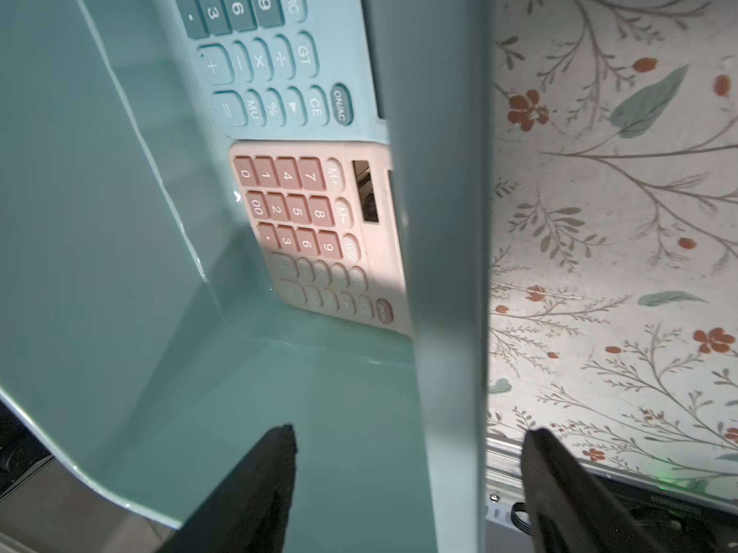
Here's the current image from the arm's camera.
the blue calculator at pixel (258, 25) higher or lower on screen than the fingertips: higher
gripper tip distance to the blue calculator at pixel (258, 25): 19.3 cm
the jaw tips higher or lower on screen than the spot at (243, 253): lower
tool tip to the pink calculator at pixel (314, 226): 16.5 cm
